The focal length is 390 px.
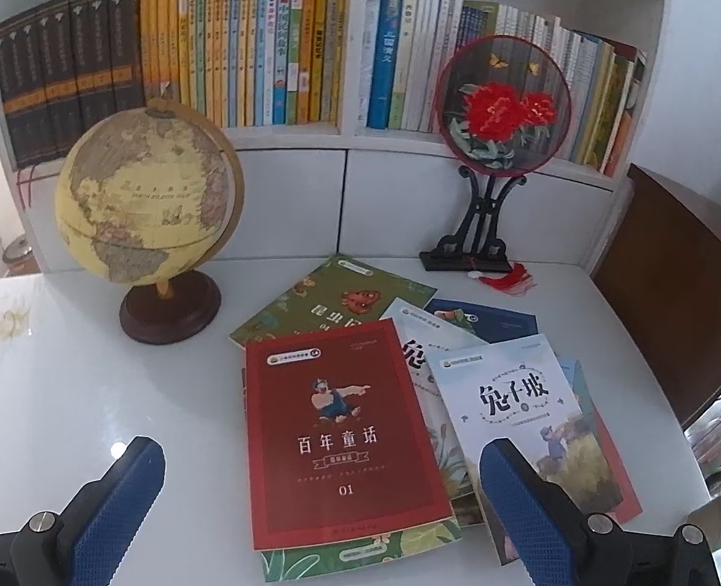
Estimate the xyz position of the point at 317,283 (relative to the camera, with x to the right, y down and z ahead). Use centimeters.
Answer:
(-5.7, -1.3, 51.2)

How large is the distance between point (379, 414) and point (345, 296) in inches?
7.41

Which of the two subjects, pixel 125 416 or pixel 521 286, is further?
pixel 521 286

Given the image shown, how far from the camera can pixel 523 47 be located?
0.39 metres

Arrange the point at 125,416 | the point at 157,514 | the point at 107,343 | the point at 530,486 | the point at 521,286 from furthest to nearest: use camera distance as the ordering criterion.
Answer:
1. the point at 521,286
2. the point at 107,343
3. the point at 125,416
4. the point at 157,514
5. the point at 530,486

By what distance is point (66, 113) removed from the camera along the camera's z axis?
13.73 inches

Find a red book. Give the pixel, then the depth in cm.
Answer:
(338, 428), 33.0 cm

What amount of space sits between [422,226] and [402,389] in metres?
0.29

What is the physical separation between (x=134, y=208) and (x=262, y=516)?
0.913 ft

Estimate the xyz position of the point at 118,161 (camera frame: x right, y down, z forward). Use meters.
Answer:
(-0.198, -0.116, 0.263)

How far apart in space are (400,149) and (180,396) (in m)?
0.40

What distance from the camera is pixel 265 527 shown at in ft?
0.85

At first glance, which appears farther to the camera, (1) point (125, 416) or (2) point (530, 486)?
(1) point (125, 416)

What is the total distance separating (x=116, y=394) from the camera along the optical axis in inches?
13.59

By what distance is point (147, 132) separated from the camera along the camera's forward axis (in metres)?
0.28

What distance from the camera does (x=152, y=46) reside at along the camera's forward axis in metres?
0.36

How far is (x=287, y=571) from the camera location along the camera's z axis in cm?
23.9

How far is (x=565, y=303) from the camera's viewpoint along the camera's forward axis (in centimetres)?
57.1
